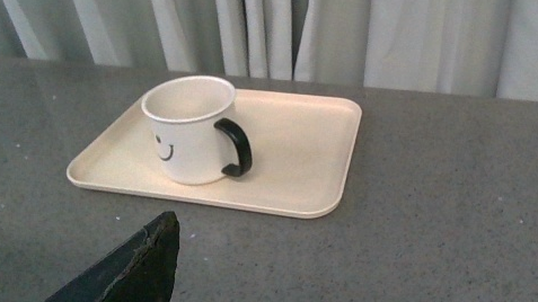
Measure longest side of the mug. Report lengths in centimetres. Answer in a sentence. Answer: From one end to the other, the mug is roughly 12.2 cm.
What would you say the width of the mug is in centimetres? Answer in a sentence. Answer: The breadth of the mug is about 8.3 cm.
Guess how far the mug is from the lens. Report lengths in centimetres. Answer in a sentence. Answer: The mug sits 50.2 cm from the camera.
